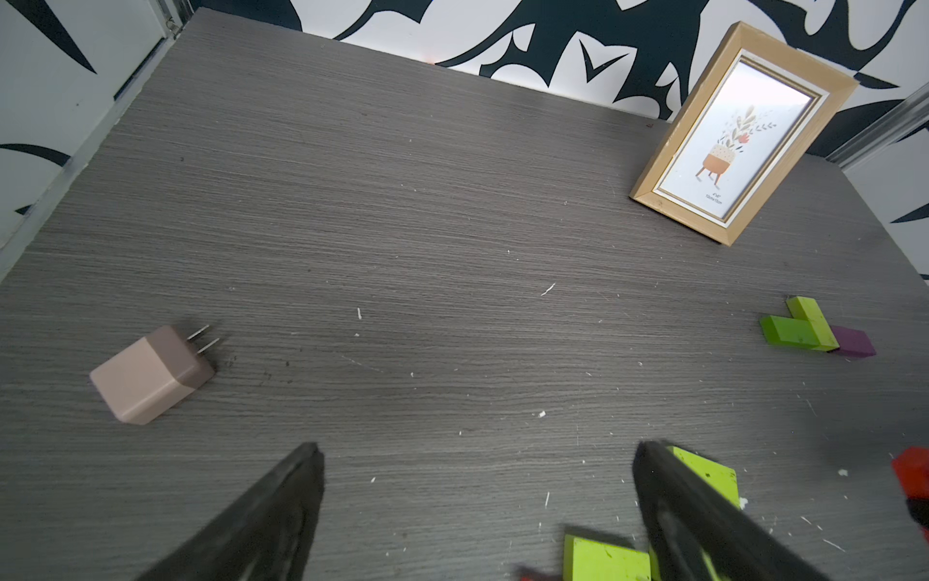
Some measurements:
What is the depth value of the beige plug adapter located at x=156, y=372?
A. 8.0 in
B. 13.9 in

A.

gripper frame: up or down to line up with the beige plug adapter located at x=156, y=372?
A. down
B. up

A.

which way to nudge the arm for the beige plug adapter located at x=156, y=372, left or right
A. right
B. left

B.

